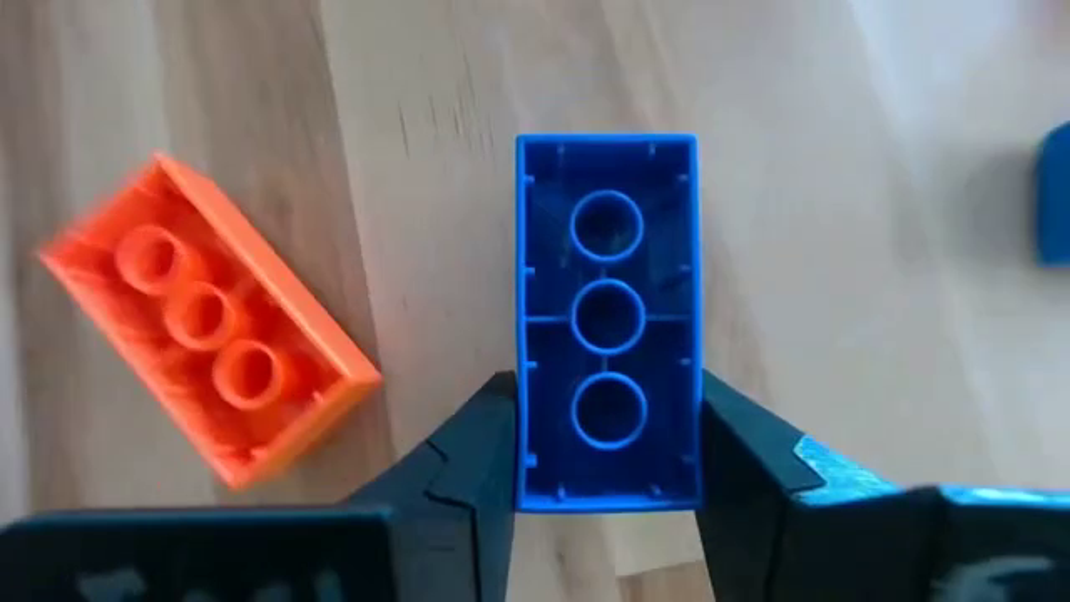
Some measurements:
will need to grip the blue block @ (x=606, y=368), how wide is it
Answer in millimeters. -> 31 millimeters
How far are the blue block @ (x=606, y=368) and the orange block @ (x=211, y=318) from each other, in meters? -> 0.083 meters
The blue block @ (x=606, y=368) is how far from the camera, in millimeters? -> 93 millimeters
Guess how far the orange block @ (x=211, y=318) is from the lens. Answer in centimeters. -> 11.3 centimeters
